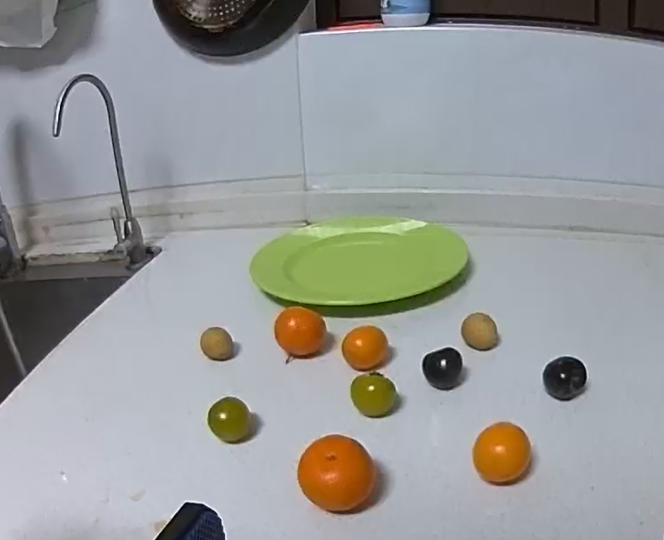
Measured from the camera, the closer of the point at (607, 263) and the point at (434, 486) is the point at (434, 486).
The range from the camera to the point at (8, 472) is thirty-one centimetres.
The point at (591, 477) has a depth from the camera of twenty-six centimetres.
The depth of the point at (54, 23) minus the depth of the point at (402, 328) comes out to twenty-three centimetres.
The range from the camera to the point at (574, 43) is fifty-three centimetres.
Measured point to point, the point at (434, 486) and the point at (591, 477) are nine centimetres apart.
